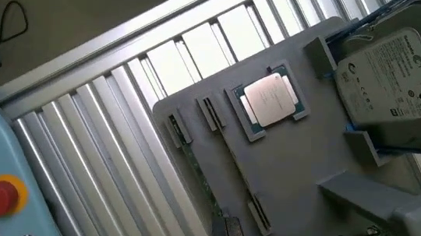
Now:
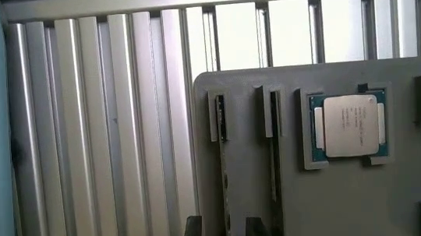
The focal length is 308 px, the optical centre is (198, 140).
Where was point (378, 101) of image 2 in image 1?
[282, 75]
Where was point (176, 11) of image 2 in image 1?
[121, 67]
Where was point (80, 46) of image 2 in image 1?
[66, 117]
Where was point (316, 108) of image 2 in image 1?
[241, 97]
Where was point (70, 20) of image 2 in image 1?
[52, 102]
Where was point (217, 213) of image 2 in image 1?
[205, 196]
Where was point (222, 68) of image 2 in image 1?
[168, 94]
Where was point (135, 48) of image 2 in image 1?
[103, 104]
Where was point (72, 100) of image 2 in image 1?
[75, 156]
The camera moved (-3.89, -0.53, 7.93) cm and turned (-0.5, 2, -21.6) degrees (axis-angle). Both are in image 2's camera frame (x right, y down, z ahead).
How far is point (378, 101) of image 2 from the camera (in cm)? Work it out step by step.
Same point in image 1: (282, 75)
Lens distortion: small
Without the rotation = (282, 75) rotated by (0.5, -2, 21.6) degrees = (289, 106)
Parallax in x = 289 - 378 = -89 px
Pixels from centre = 289 - 198 = 91 px
Depth = (focal length * move right - pixels from centre * move ahead) / parallax = (308 * (-3.89) - 91 * 7.93) / (-89) = (-1198.12 - 721.63) / (-89) = -1919.75 / (-89) = 21.6 cm
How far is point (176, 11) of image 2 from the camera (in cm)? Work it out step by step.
Same point in image 1: (121, 67)
Lens distortion: small
Without the rotation = (121, 67) rotated by (0.5, -2, 21.6) degrees = (143, 38)
Parallax in x = 143 - 176 = -33 px
Pixels from centre = 143 - 198 = -55 px
Depth = (focal length * move right - pixels from centre * move ahead) / parallax = (308 * (-3.89) - (-55) * 7.93) / (-33) = (-1198.12 - (-436.15)) / (-33) = -761.97 / (-33) = 23.1 cm
